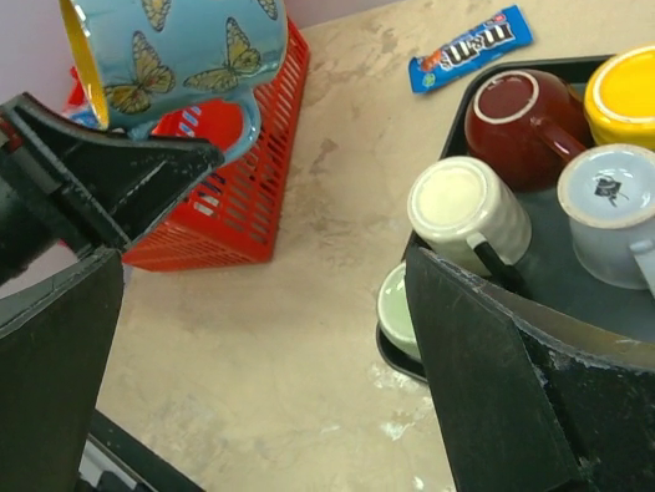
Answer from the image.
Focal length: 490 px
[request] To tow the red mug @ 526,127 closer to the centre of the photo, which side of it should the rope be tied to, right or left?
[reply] left
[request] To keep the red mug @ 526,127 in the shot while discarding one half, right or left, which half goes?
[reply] left
